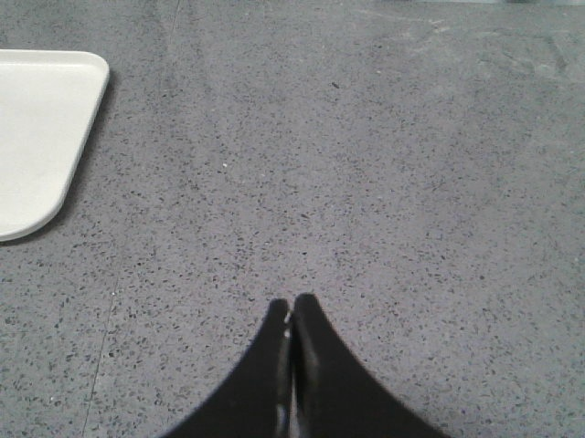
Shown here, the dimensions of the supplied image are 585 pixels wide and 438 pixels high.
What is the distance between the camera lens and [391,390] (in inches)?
9.67

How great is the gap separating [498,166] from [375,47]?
202mm

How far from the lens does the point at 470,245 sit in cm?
31.6

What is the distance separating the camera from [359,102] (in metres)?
0.424

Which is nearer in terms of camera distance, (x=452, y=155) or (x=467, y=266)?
(x=467, y=266)

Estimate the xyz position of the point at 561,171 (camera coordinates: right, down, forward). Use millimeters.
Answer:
(224, -31, 373)

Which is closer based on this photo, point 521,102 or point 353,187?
point 353,187

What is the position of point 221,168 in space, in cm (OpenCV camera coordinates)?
(-5.4, -3.2, 35.4)

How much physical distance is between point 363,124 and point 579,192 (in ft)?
0.590

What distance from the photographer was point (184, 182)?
34.2 cm

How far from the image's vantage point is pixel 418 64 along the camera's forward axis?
47.5 centimetres

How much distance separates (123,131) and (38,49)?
0.546 ft

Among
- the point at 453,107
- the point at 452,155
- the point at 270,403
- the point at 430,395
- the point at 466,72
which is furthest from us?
the point at 466,72

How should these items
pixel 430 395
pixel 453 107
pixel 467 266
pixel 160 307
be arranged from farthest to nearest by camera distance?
pixel 453 107, pixel 467 266, pixel 160 307, pixel 430 395

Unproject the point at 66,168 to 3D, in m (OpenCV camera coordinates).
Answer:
(-0.168, -0.030, 0.340)

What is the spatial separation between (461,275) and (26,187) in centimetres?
30.8

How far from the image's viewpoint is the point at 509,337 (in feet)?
0.887

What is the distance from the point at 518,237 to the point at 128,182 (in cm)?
28.7

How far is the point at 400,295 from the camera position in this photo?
285 millimetres

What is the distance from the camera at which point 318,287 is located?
28.6cm

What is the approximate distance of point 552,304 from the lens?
11.30 inches

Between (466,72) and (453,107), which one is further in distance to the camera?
(466,72)

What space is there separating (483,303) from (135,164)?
0.267m
